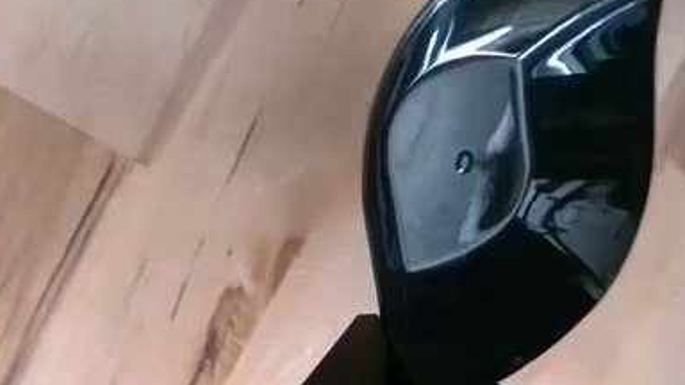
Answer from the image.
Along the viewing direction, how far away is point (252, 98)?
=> 14.8 cm.
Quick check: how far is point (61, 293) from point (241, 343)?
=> Somewhere around 4.6 cm.
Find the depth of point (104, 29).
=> Depth: 13.3 cm.
